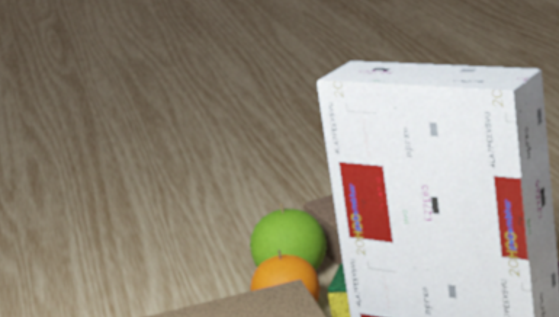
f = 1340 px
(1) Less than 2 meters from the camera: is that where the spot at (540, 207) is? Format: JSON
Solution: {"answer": true}
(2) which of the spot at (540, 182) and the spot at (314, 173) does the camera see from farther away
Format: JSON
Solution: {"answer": "spot at (314, 173)"}
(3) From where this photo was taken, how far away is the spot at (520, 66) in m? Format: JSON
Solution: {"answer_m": 2.09}
